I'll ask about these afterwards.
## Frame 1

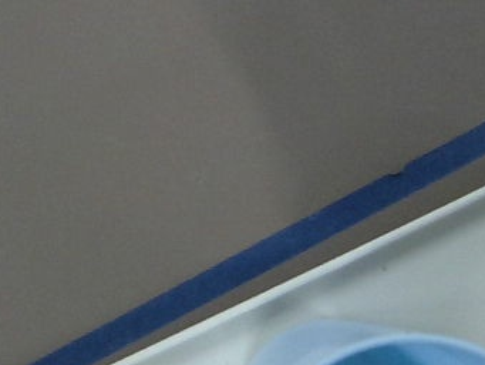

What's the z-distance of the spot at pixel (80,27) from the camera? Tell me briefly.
Estimated at 229mm.
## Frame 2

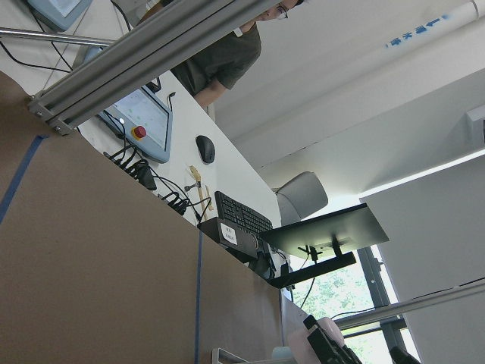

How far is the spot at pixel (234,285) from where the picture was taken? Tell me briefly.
Close to 854mm.
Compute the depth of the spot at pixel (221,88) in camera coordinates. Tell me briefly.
Maybe 1647mm.
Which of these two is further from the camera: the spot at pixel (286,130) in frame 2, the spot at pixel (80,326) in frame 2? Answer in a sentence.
The spot at pixel (286,130) in frame 2 is the farther one.
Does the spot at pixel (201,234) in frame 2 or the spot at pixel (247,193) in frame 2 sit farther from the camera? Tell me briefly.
Looks like the spot at pixel (247,193) in frame 2.
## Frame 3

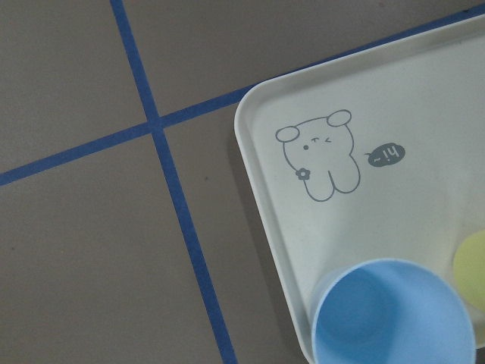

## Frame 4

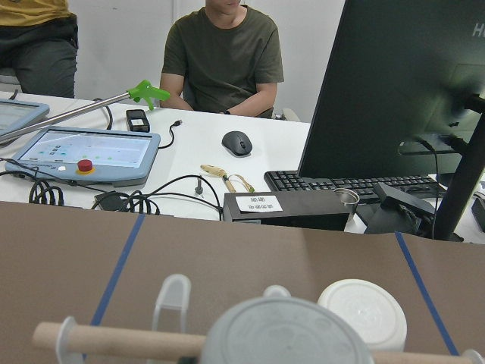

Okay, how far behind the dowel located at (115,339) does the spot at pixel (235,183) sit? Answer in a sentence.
The spot at pixel (235,183) is farther by 646mm.
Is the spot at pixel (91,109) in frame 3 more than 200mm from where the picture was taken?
yes
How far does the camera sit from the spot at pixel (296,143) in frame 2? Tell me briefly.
Estimated at 2410mm.
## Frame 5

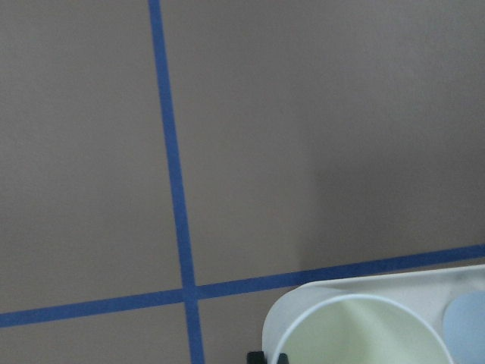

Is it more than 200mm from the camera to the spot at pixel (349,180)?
yes
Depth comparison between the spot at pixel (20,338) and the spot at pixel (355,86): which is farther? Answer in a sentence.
It would be the spot at pixel (355,86).
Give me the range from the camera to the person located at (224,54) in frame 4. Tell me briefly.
1372mm, roughly.
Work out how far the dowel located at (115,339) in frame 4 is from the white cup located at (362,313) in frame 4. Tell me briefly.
Roughly 148mm in a straight line.
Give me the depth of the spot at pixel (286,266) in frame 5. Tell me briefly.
303mm.
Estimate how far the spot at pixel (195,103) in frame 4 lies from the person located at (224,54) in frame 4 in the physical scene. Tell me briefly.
Straight line: 262mm.
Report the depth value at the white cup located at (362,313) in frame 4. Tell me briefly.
Somewhere near 222mm.
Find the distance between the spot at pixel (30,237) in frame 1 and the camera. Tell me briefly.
227mm.
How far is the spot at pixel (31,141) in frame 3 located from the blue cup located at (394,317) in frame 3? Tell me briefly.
Around 302mm.
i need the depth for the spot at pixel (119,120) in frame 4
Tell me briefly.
1047mm, roughly.
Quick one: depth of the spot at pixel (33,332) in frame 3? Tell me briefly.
Somewhere near 258mm.
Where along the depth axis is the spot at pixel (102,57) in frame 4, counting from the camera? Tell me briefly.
Looks like 2276mm.
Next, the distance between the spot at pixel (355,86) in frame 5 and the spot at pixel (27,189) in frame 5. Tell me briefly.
Around 320mm.
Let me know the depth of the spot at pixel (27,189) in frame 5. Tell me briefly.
312mm from the camera.
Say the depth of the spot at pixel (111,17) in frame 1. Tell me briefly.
About 230mm.
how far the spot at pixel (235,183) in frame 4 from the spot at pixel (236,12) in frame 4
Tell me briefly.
Looks like 809mm.
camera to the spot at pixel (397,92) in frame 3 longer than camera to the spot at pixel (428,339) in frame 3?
yes
